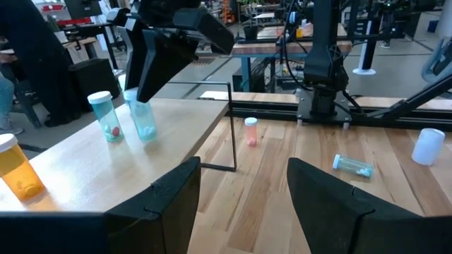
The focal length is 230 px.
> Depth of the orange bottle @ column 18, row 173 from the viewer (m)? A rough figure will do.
about 0.21 m
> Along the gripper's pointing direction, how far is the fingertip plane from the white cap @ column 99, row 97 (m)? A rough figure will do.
about 0.18 m
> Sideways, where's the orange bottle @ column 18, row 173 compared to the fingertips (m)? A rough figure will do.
0.20 m left
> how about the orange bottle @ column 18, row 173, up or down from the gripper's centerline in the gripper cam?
down
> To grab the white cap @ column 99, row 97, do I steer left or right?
left
